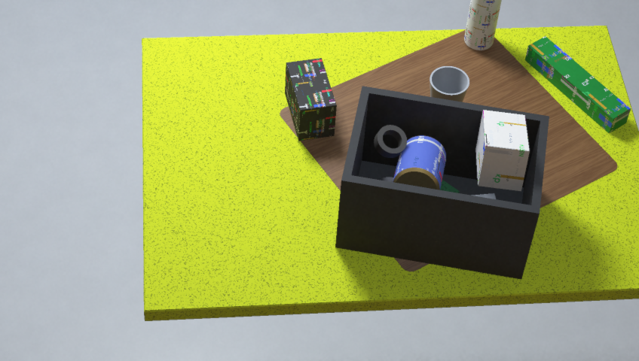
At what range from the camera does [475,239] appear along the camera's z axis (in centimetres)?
216.3

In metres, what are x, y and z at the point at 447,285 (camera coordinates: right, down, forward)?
(0.201, 0.165, 2.207)

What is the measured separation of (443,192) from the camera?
6.910 ft

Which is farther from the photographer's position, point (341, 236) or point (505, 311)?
point (505, 311)

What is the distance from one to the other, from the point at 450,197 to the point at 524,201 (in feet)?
0.67

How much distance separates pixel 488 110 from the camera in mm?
2217

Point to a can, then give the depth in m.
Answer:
[421,163], 2.158 m

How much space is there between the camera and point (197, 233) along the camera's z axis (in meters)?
2.25

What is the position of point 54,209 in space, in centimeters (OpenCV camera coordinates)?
(-61.9, 6.8, 327.7)

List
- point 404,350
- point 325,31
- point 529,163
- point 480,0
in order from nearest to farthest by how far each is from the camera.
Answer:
1. point 529,163
2. point 480,0
3. point 404,350
4. point 325,31

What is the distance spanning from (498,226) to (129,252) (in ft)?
4.25

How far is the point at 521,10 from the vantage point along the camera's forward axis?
377.7 centimetres

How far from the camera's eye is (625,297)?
7.330ft

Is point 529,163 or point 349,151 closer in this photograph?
point 349,151

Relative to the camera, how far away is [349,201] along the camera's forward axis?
7.046ft

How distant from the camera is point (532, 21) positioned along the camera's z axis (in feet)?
12.31

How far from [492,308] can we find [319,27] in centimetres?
96.4

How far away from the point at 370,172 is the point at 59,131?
1310 mm
